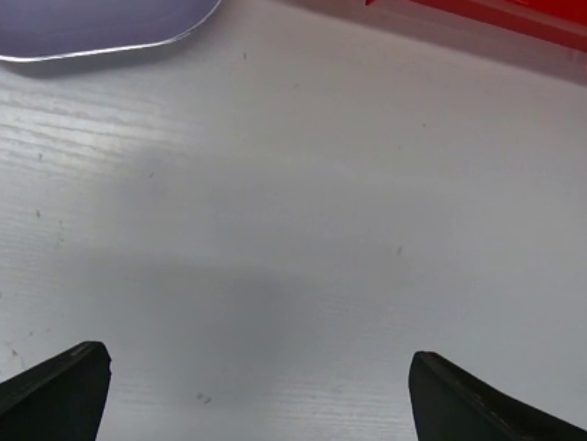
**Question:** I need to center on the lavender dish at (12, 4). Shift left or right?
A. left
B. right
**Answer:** A.

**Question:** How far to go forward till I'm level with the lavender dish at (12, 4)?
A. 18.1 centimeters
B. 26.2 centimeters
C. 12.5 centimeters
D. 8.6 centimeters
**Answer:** A.

